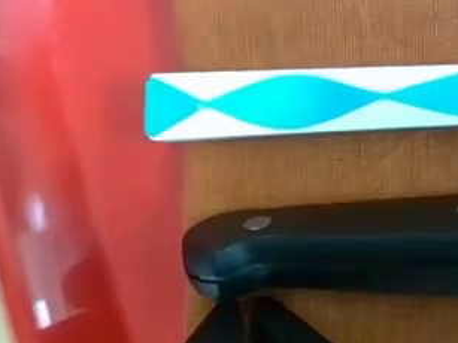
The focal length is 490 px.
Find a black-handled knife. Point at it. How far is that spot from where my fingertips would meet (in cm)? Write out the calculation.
Where the fingertips would meet: pixel (242, 316), depth ≈ 10.9 cm
Black-handled knife: pixel (427, 248), depth ≈ 8.2 cm
Ahead = object depth - fingertip depth = 8.2 - 10.9 = -2.7 cm
Right of the fingertips ≈ 2.9 cm
Down from the fingertips ≈ -1.6 cm
Distance = √(ahead² + right² + down²) = √((-2.7)² + 2.9² + (-1.6)²) = 4.3 cm
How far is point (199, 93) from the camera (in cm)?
10.0
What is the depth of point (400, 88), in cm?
8.9
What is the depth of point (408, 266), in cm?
8.4
